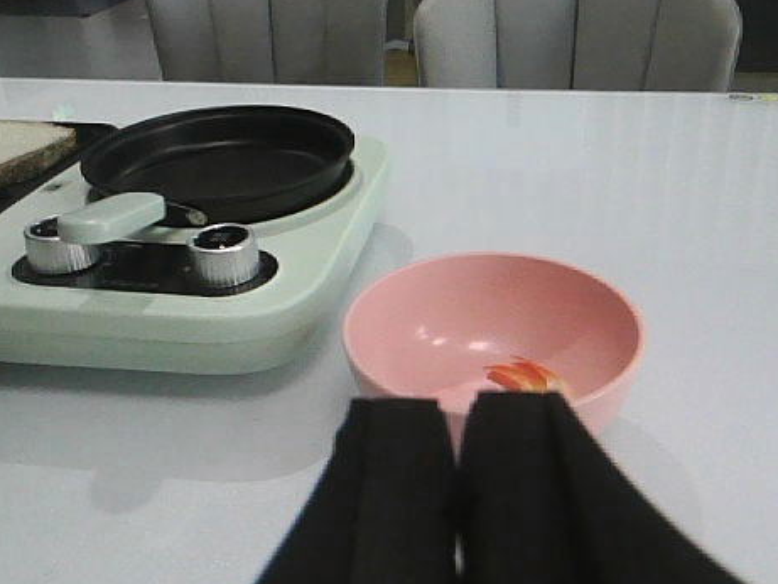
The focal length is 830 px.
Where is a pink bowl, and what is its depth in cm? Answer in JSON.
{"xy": [432, 324], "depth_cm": 41.6}
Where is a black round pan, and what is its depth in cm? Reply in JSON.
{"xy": [237, 164], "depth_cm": 55.5}
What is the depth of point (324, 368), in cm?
43.4
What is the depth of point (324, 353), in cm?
44.6
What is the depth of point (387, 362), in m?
0.385
